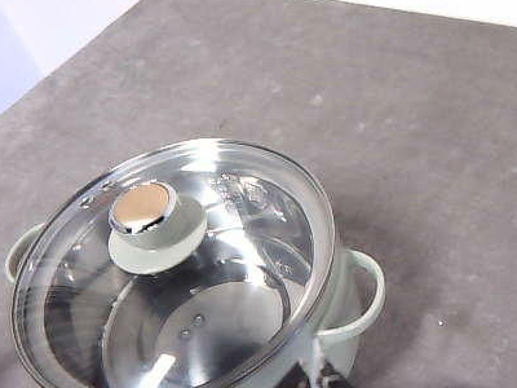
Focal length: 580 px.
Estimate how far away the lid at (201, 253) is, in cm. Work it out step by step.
Actual size ~ 20.8 cm
Opposite edges: (36, 378), (309, 173)
Size in the image = sqrt((309 - 36)**2 + (378 - 173)**2) = 341 px
Depth = focal length * actual size / size in the image = 580 * 20.8 / 341 = 35.4 cm
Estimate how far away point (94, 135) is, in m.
0.702
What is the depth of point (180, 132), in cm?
67.2
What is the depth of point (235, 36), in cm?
78.4
